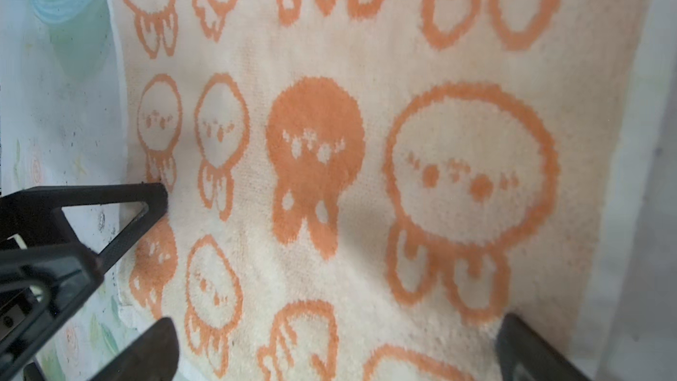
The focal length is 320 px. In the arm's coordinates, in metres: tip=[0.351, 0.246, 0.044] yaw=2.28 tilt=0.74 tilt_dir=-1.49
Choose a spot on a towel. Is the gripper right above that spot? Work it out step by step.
Towel: at (379, 10)
Spot straight below the gripper: (388, 286)
Error right in the image ~ -0.002 m
Error up in the image ~ 0.094 m
Image right, in the arm's axes = (cos(yaw), sin(yaw)) = (cos(2.28), sin(2.28)) = (-0.651, 0.759)
Image up, in the arm's axes = (-sin(yaw), cos(yaw)) = (-0.759, -0.651)
Move = error right * image right + error up * image up = -0.002 * (-0.651, 0.759) + 0.094 * (-0.759, -0.651) = (-0.070, -0.063) m
Target = tip + move = (0.351, 0.246) + (-0.070, -0.063) = (0.281, 0.183) m
Length of the move = sqrt((-0.070)**2 + (-0.063)**2) = 0.094 m
Lined up (within 0.02 m)? 0.094 >= 0.02, so no
